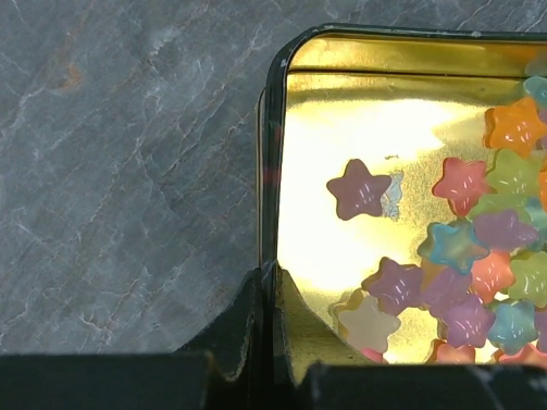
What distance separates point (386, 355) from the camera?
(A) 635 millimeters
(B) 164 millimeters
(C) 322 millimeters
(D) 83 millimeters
B

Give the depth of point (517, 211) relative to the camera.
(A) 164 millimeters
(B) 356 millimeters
A

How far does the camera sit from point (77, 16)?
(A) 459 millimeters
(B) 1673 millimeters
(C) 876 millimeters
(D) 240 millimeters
D

